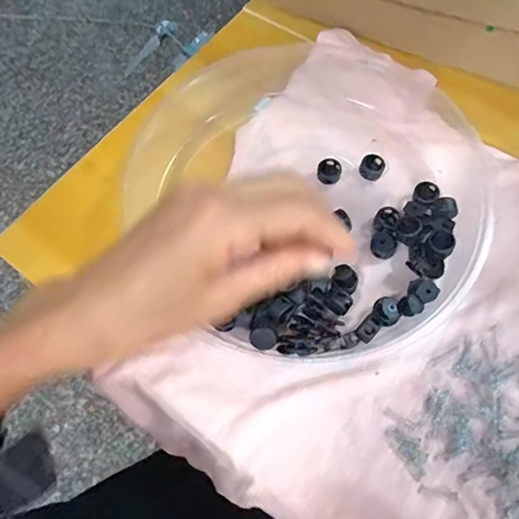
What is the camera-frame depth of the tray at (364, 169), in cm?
33.3
